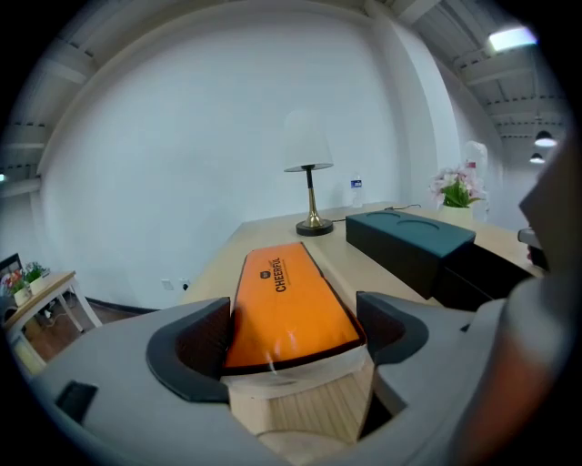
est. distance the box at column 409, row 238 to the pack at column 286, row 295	184 millimeters
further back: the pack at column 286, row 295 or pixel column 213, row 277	Pixel column 213, row 277
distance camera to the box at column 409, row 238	161 millimeters
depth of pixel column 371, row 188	838 millimeters
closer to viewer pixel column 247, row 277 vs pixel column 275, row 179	Pixel column 247, row 277
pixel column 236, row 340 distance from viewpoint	79 millimeters
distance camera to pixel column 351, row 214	635 millimeters
